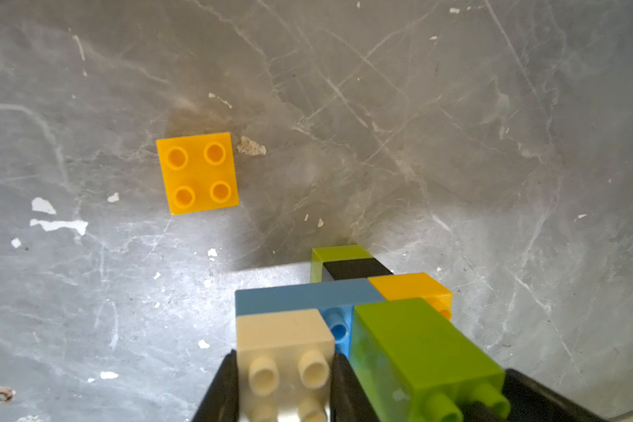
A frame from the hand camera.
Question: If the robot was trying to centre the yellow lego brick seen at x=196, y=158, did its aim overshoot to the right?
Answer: Yes.

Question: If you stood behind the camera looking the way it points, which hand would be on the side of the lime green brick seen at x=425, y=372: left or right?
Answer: Right.

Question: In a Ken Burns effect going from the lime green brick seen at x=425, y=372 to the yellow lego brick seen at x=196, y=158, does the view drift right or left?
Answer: Left.

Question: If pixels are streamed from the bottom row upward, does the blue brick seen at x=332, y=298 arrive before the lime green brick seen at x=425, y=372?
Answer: No.

